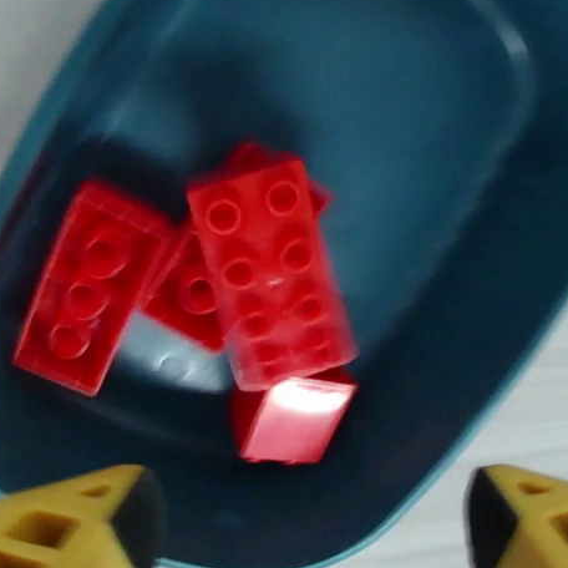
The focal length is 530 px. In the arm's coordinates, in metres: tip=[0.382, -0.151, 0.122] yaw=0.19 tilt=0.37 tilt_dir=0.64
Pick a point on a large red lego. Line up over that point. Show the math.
Large red lego: at (285, 421)
Where the gripper would land: (223, 338)
Offset right in the picture ≈ 0.022 m
Offset up in the picture ≈ -0.041 m
Picture right, in the arm's axes = (cos(yaw), sin(yaw)) = (cos(0.19), sin(0.19)) = (0.982, 0.189)
Picture up, in the arm's axes = (-sin(yaw), cos(yaw)) = (-0.189, 0.982)
Move = offset right × picture right + offset up × picture up = 0.022 × (0.982, 0.189) + (-0.041) × (-0.189, 0.982) = (0.029, -0.036) m
Goal = tip + move = (0.382, -0.151) + (0.029, -0.036) = (0.411, -0.187) m
Distance to move = √(0.029² + (-0.036)²) = 0.046 m
Lined up before moving (within 0.02 m)? 0.046 ≥ 0.02, so no
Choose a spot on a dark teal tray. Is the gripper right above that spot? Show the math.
Dark teal tray: at (434, 40)
Where the gripper would land: (223, 338)
Offset right in the picture ≈ 0.088 m
Offset up in the picture ≈ 0.092 m
Picture right, in the arm's axes = (cos(yaw), sin(yaw)) = (cos(0.19), sin(0.19)) = (0.982, 0.189)
Picture up, in the arm's axes = (-sin(yaw), cos(yaw)) = (-0.189, 0.982)
Move = offset right × picture right + offset up × picture up = 0.088 × (0.982, 0.189) + 0.092 × (-0.189, 0.982) = (0.069, 0.107) m
Goal = tip + move = (0.382, -0.151) + (0.069, 0.107) = (0.451, -0.044) m
Distance to move = √(0.069² + 0.107²) = 0.127 m
Lined up (within 0.02 m)? 0.127 ≥ 0.02, so no
